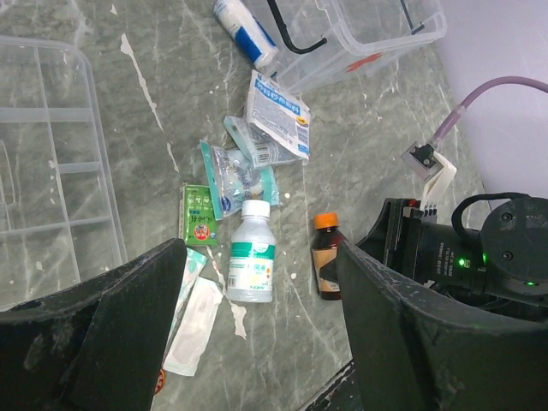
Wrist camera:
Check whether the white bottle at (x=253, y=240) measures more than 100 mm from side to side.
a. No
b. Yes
a.
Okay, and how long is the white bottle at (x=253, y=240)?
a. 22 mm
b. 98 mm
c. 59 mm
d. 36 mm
b.
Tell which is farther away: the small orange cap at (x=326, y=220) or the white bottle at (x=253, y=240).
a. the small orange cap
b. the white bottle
a.
